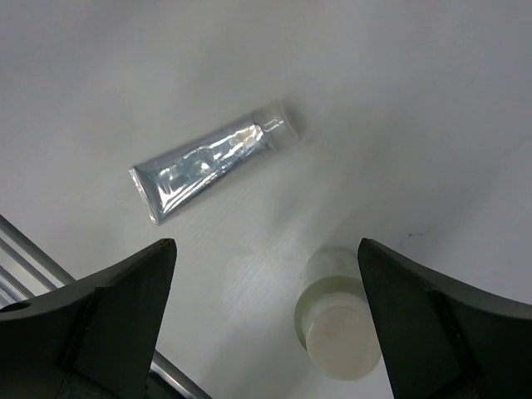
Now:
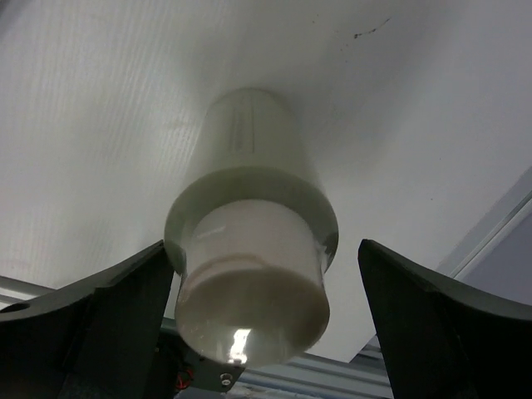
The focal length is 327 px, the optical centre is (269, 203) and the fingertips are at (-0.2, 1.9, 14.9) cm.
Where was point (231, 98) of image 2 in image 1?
[331, 251]
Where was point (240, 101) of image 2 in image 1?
[339, 255]
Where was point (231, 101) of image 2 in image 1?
[330, 252]
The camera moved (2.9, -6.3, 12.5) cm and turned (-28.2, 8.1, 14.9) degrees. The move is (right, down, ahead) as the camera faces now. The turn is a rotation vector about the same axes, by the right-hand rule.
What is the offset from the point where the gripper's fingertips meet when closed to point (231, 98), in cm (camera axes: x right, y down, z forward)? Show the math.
Match in image 1: (331, 251)
Lens distortion: small
With the camera's turn undone = (331, 251) rotated by (28.2, -8.1, -14.9) degrees = (275, 74)
Shift in x = 275 − 231 = 44 px
Pixels from centre = 275 − 269 = 6 px
Depth = (focal length × move right − pixels from centre × move ahead) ÷ shift = (327 × 2.9 − 6 × 12.5) ÷ 44 = (948.3 − 75) ÷ 44 = 873.3 ÷ 44 = 19.8 cm
Right of the camera = (x − centre x) × depth ÷ focal length = (231 − 269) × 19.8 ÷ 327 = -2.3 cm
Down from the camera = (y − centre y) × depth ÷ focal length = (98 − 203) × 19.8 ÷ 327 = -6.4 cm
Offset = (right, down, depth) − fingertips = (-2.3, -6.4, 19.8) − (-0.2, 1.9, 14.9) = (-2.1, -8.3, 4.9) cm
Between the fingers? no
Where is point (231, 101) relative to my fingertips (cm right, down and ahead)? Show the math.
Match in image 1: (330, 252)
Lens distortion: small
With the camera's turn undone = (330, 252) rotated by (28.2, -8.1, -14.9) degrees = (274, 76)
Shift in x = 274 − 231 = 43 px
Pixels from centre = 274 − 269 = 5 px
Depth = (focal length × move right − pixels from centre × move ahead) ÷ shift = (327 × 2.9 − 5 × 12.5) ÷ 43 = (948.3 − 62.5) ÷ 43 = 885.8 ÷ 43 = 20.6 cm
Right of the camera = (x − centre x) × depth ÷ focal length = (231 − 269) × 20.6 ÷ 327 = -2.4 cm
Down from the camera = (y − centre y) × depth ÷ focal length = (101 − 203) × 20.6 ÷ 327 = -6.4 cm
Offset = (right, down, depth) − fingertips = (-2.4, -6.4, 20.6) − (-0.2, 1.9, 14.9) = (-2.2, -8.3, 5.7) cm
Between the fingers? no
